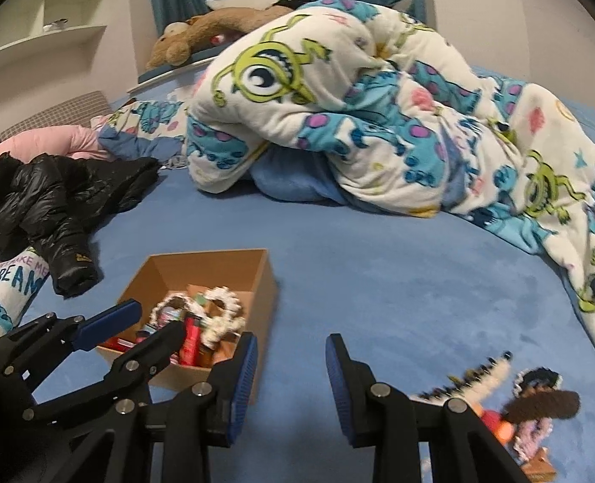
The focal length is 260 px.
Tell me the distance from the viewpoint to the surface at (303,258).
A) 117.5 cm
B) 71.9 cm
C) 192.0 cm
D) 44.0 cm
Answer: D) 44.0 cm
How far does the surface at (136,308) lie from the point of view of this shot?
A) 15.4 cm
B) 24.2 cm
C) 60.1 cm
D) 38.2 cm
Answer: A) 15.4 cm
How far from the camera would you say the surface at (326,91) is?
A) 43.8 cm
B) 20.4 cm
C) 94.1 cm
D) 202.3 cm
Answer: A) 43.8 cm
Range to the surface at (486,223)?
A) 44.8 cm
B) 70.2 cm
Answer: A) 44.8 cm
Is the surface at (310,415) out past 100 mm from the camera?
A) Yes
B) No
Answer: A) Yes
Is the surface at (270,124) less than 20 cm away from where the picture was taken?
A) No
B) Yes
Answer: A) No
